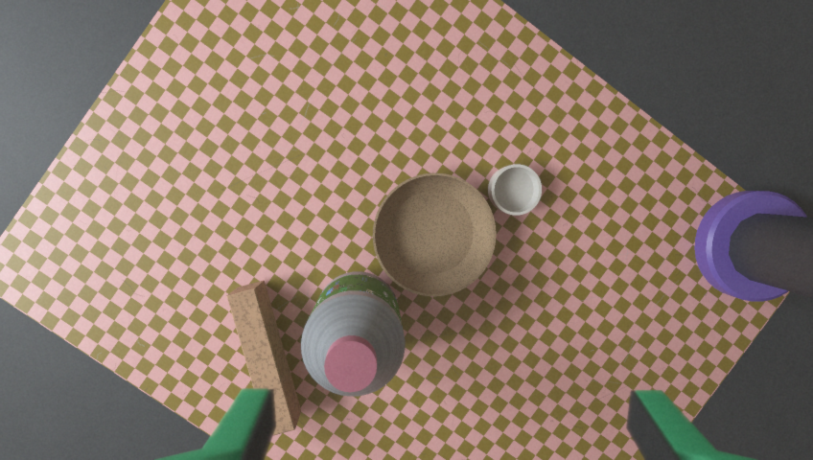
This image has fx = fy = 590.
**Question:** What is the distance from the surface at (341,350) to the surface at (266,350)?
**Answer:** 12.5 cm

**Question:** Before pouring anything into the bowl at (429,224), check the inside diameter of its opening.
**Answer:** 9.1 cm

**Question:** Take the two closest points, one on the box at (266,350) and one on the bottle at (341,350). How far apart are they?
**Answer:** 3.2 cm

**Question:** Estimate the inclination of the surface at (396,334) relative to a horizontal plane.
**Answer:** 54°

